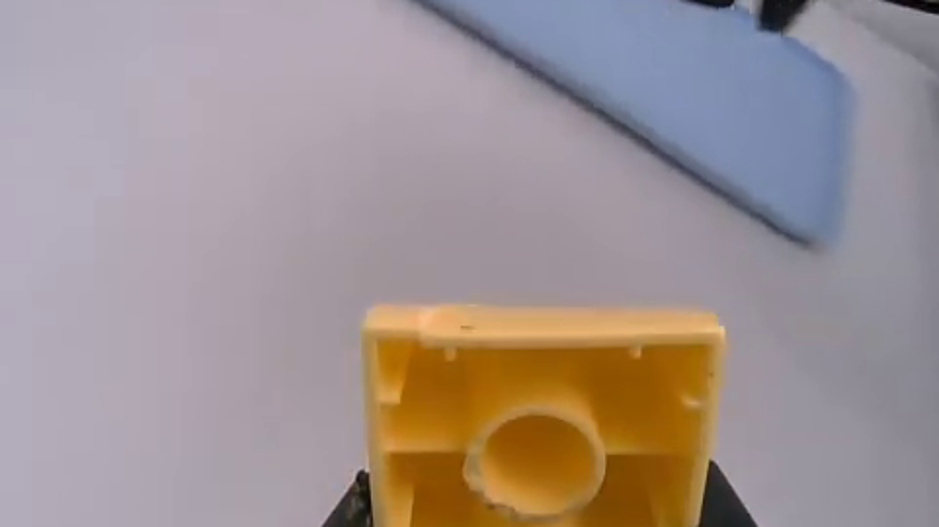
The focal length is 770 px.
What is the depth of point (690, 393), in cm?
7.0
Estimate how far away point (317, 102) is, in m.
0.41
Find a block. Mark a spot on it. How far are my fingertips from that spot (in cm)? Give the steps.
Where the fingertips would meet: at (489, 516), depth ≈ 9.5 cm
Block: at (541, 514), depth ≈ 7.2 cm
Ahead = object depth - fingertip depth = 7.2 - 9.5 = -2.3 cm
Right of the fingertips ≈ 0.5 cm
Down from the fingertips ≈ -0.9 cm
Total distance = √(ahead² + right² + down²) = √((-2.3)² + 0.5² + (-0.9)²) = 2.5 cm
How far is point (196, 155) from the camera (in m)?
0.36
